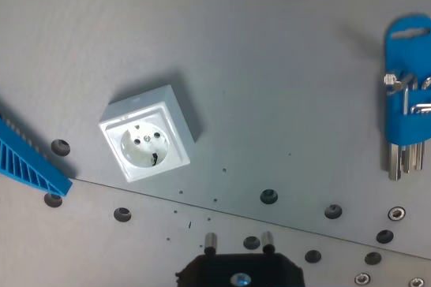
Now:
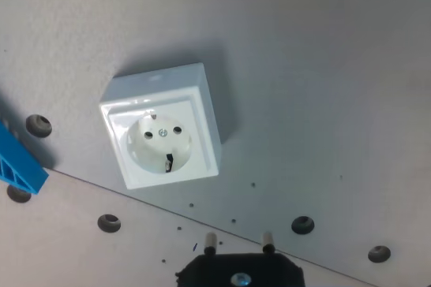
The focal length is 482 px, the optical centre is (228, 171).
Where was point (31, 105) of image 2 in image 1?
[53, 133]
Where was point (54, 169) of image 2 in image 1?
[76, 178]
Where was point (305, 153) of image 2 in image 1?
[259, 140]
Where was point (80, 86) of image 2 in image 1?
[86, 114]
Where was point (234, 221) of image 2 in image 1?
[215, 200]
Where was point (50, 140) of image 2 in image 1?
[70, 157]
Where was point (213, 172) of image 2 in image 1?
[186, 161]
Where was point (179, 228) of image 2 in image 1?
[175, 211]
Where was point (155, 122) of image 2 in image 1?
[140, 131]
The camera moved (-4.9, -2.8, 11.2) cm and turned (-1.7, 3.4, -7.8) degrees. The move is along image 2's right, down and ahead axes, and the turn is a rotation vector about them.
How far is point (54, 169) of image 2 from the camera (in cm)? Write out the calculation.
Match in image 1: (76, 178)
Lens distortion: small
With the camera's turn undone = (76, 178) rotated by (1.7, -3.4, 7.8) degrees = (45, 141)
Shift in y = 141 − 169 = -28 px
Pixels from centre = 141 − 171 = -30 px
Depth = (focal length × move down − pixels from centre × move ahead) / shift = (482 × (-2.8) − (-30) × 11.2) / (-28) = (-1349.6 − (-336)) / (-28) = -1013.6 / (-28) = 36.2 cm
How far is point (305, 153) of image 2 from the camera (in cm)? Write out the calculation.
Match in image 1: (259, 140)
Lens distortion: small
With the camera's turn undone = (259, 140) rotated by (1.7, -3.4, 7.8) degrees = (235, 128)
Shift in x = 235 − 305 = -70 px
Pixels from centre = 235 − 228 = 7 px
Depth = (focal length × move right − pixels from centre × move ahead) / shift = (482 × (-4.9) − 7 × 11.2) / (-70) = (-2361.8 − 78.4) / (-70) = -2440.2 / (-70) = 34.9 cm
